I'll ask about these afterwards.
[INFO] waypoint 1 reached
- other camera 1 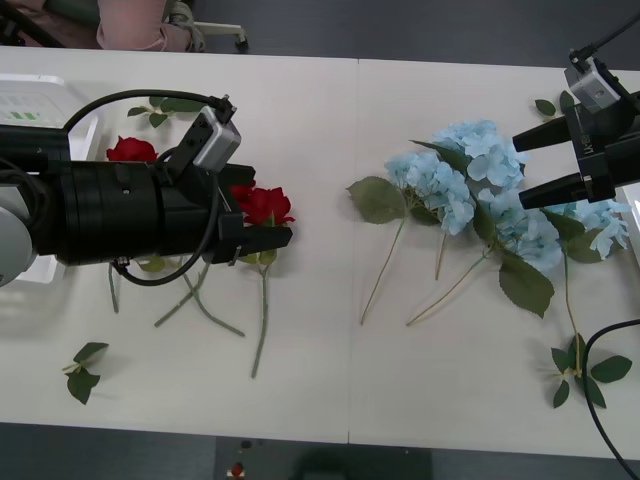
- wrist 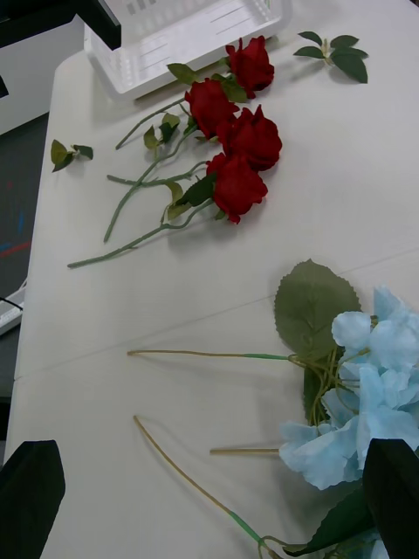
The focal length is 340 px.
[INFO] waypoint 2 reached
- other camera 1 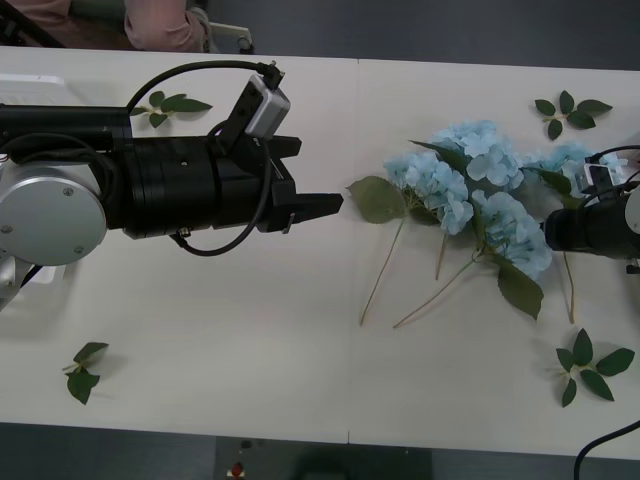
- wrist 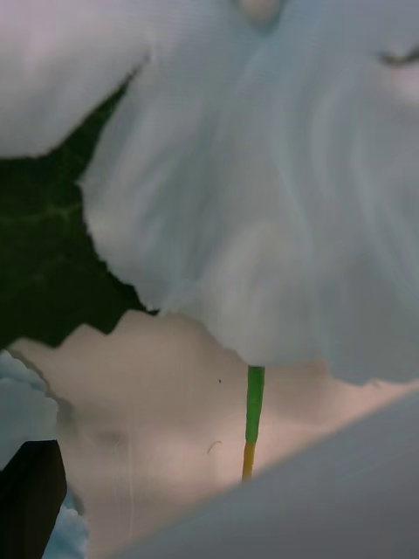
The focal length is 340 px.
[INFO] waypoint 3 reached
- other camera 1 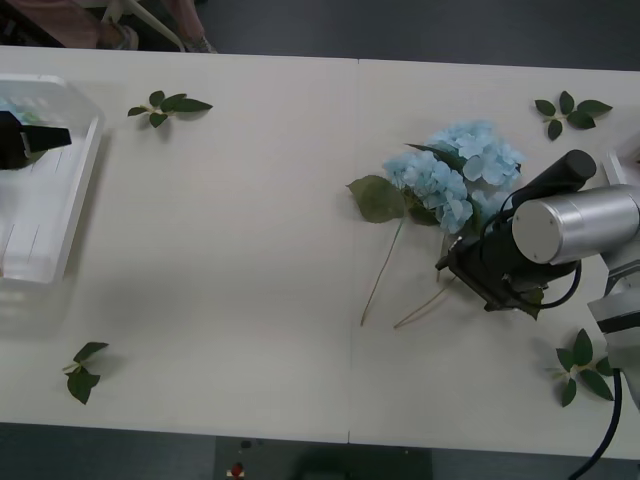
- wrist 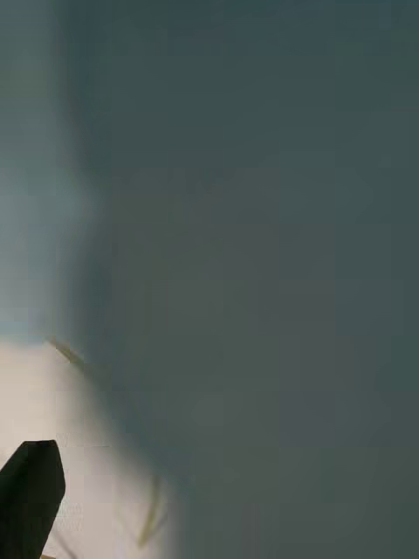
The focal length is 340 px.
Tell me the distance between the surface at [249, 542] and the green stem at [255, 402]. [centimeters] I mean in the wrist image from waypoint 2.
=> 5.4 centimeters
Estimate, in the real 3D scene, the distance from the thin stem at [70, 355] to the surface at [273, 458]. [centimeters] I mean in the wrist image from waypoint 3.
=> 9.3 centimeters
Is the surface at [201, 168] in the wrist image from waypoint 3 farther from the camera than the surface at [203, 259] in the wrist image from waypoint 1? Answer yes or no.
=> no
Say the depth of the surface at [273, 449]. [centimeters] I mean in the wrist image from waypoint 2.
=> 11.9 centimeters
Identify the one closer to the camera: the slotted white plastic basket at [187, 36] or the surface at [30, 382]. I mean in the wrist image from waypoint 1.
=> the surface at [30, 382]
